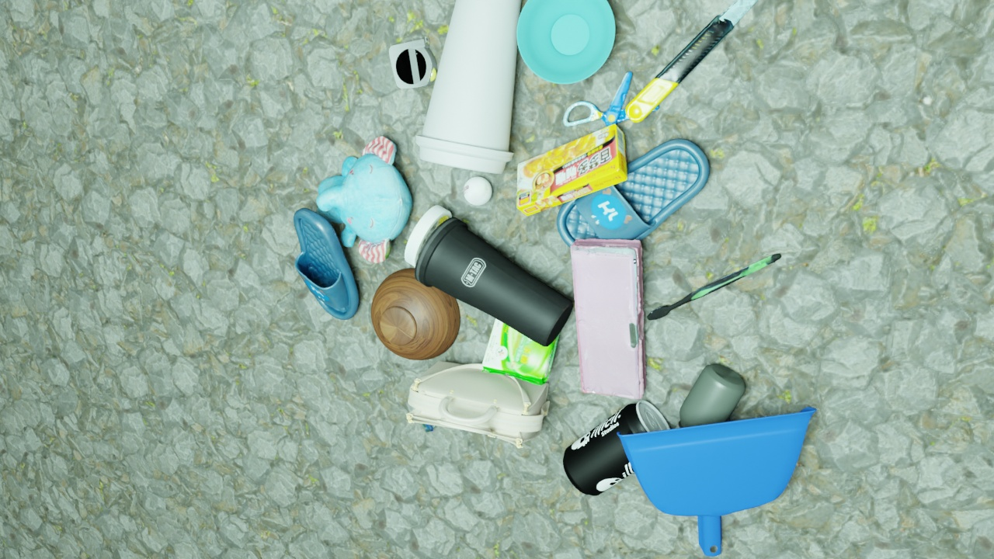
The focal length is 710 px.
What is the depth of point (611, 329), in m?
0.941
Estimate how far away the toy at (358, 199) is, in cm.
104.6
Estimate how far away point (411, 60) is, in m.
0.992
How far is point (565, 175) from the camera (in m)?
0.912
